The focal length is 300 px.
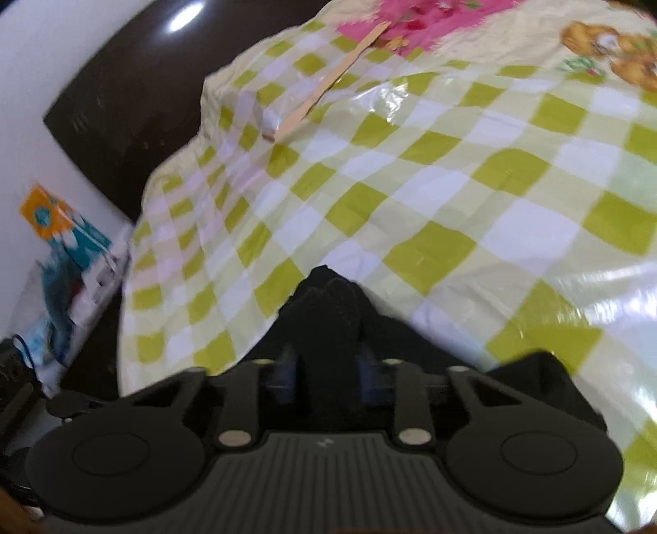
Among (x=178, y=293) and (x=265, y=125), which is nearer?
(x=178, y=293)

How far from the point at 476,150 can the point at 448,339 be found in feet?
0.63

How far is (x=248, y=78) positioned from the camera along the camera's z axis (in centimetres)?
56.6

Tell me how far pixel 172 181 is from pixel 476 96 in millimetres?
703

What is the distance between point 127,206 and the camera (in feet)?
2.58

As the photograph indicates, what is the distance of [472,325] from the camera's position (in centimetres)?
16.8

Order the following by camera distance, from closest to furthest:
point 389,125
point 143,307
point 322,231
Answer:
point 322,231 → point 389,125 → point 143,307

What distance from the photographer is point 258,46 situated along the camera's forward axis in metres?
0.60

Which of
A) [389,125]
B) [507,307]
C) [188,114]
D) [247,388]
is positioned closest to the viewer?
[247,388]

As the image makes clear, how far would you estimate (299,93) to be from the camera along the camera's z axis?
1.730 feet

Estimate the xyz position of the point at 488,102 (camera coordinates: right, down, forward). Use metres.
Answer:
(0.195, -0.199, 0.277)

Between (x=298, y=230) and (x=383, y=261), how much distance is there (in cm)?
13.4

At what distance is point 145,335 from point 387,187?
0.40 metres

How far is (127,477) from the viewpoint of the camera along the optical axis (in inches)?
1.51

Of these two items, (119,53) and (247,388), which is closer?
(247,388)

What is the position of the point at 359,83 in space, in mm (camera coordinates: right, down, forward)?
(68, -346, 476)

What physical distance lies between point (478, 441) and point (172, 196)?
2.490 ft

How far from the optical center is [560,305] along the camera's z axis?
0.14 meters

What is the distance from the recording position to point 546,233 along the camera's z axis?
166 mm

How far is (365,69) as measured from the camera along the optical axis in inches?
19.51

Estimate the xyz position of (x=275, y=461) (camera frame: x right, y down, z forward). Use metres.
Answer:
(-0.009, 0.035, 0.049)

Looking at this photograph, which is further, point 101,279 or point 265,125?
point 101,279

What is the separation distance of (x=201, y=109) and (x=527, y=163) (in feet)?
2.54
